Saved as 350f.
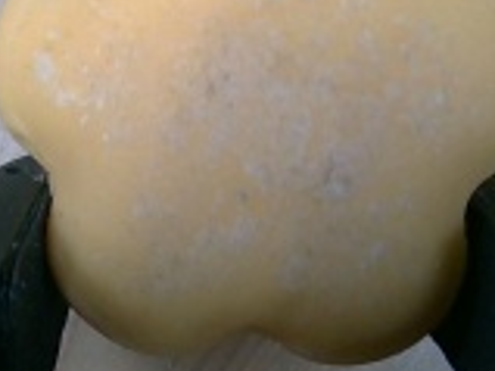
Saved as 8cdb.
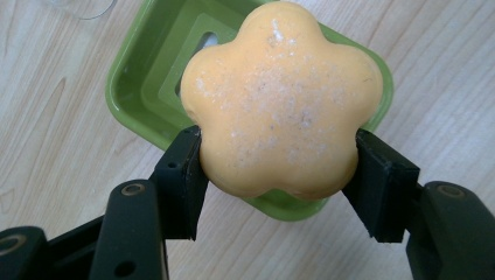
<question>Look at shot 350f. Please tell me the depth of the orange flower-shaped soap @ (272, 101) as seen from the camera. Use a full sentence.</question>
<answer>The camera is separated from the orange flower-shaped soap @ (272, 101) by 68 mm.</answer>
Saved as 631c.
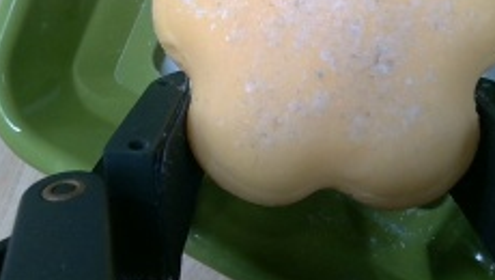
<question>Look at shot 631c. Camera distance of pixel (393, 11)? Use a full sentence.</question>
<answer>The z-distance from the camera to pixel (393, 11) is 66 mm.</answer>
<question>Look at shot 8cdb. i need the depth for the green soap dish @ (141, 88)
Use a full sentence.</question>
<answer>The z-distance from the camera to the green soap dish @ (141, 88) is 145 mm.</answer>
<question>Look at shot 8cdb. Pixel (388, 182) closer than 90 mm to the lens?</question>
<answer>Yes.</answer>
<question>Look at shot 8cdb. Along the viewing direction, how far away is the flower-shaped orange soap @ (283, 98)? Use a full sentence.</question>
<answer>The flower-shaped orange soap @ (283, 98) lies at roughly 72 mm from the camera.</answer>
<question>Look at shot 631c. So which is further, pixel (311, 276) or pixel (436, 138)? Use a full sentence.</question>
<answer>Between pixel (311, 276) and pixel (436, 138), the more distant from the lens is pixel (311, 276).</answer>
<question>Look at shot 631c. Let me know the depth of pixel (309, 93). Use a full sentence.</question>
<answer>Pixel (309, 93) appears at a camera distance of 70 mm.</answer>
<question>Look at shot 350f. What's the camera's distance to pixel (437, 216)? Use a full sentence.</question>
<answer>Pixel (437, 216) lies at roughly 75 mm from the camera.</answer>
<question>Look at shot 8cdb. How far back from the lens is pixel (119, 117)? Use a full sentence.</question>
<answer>Seen from the camera, pixel (119, 117) lies at a depth of 131 mm.</answer>
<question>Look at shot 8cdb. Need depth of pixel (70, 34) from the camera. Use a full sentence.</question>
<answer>From the look of it, pixel (70, 34) is 171 mm from the camera.</answer>
